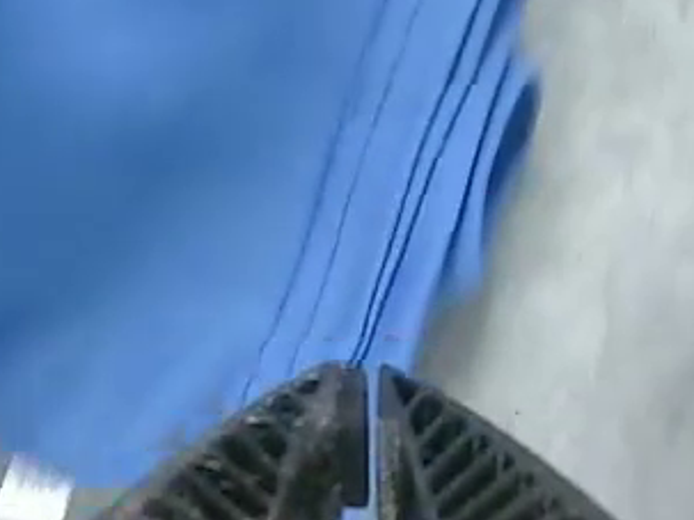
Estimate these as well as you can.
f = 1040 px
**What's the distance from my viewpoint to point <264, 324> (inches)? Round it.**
9 in

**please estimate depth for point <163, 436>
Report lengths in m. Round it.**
0.23 m

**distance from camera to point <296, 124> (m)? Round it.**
0.23 m

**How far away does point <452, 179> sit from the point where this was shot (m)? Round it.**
0.23 m

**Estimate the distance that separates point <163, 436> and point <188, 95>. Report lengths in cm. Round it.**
7 cm

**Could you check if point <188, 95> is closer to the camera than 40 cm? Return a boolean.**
true

